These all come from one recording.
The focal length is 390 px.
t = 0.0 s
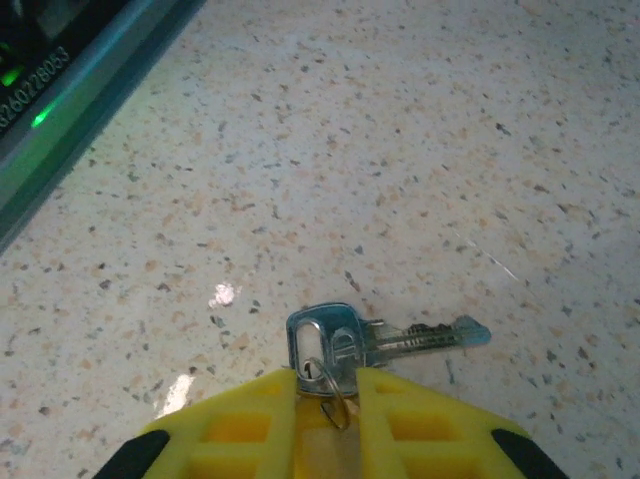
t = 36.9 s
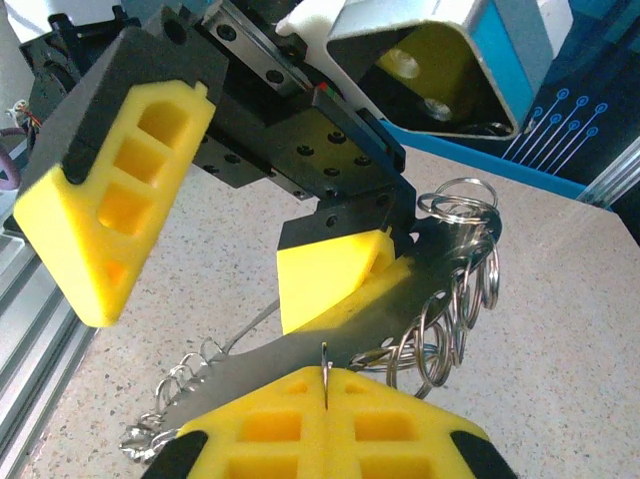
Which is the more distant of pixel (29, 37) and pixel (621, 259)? pixel (621, 259)
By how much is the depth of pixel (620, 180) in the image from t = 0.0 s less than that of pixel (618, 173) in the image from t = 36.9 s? 581 millimeters
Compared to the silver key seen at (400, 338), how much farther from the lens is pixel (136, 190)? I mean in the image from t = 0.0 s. 24 millimeters
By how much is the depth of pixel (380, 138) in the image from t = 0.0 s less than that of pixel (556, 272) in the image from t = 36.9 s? 387 millimeters
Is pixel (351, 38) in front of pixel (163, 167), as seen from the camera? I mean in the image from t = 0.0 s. no
